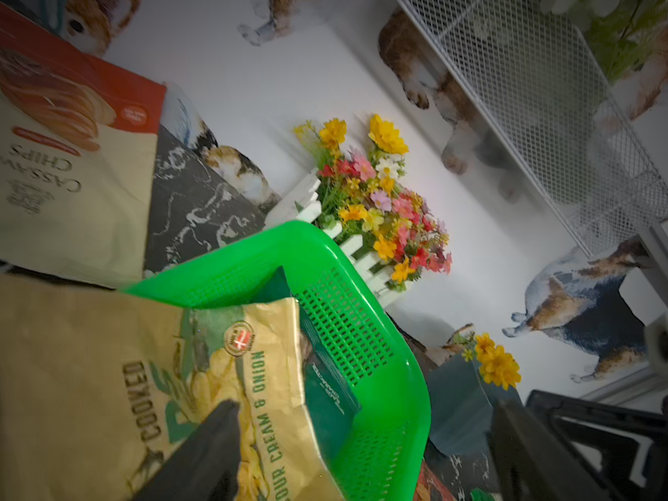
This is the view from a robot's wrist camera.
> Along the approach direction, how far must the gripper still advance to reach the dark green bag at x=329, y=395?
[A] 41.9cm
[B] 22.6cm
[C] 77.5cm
B
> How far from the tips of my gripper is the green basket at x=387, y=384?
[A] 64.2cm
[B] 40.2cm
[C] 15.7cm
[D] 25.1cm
B
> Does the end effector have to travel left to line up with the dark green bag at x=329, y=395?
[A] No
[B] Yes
B
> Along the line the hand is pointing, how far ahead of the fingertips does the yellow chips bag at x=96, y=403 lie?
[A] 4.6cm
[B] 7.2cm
B
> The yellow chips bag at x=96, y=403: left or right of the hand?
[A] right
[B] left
B
